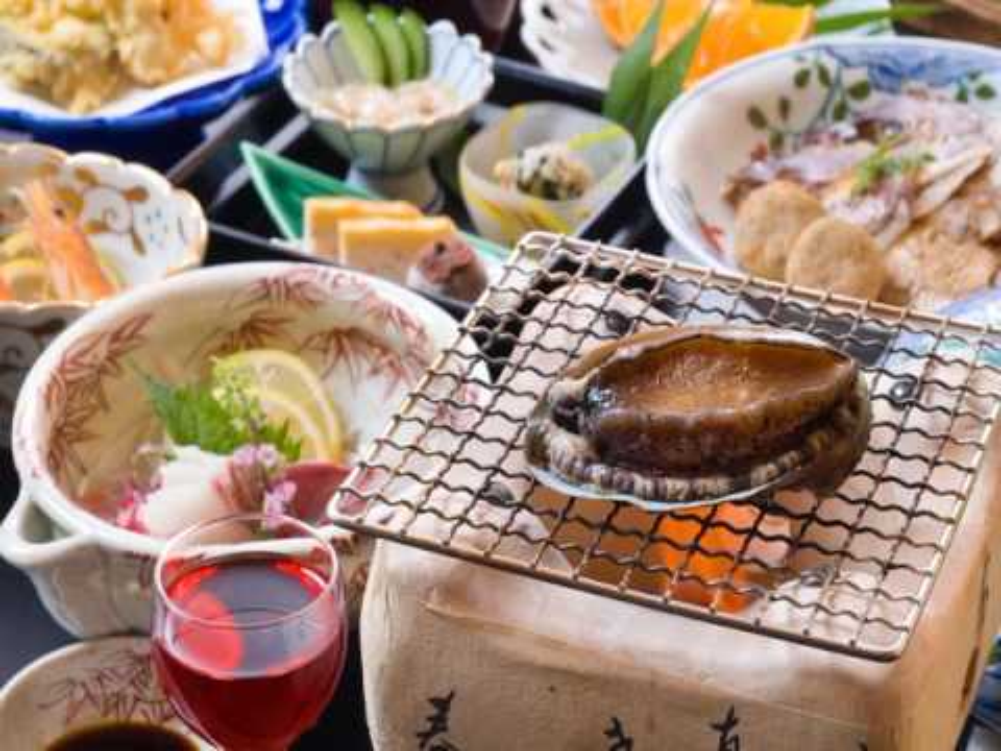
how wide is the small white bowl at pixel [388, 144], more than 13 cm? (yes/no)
No

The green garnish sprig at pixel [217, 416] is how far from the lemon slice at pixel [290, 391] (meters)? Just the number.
0.040

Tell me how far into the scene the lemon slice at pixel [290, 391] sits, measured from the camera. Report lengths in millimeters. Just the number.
844

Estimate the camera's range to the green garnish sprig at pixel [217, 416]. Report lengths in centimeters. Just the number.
81.0

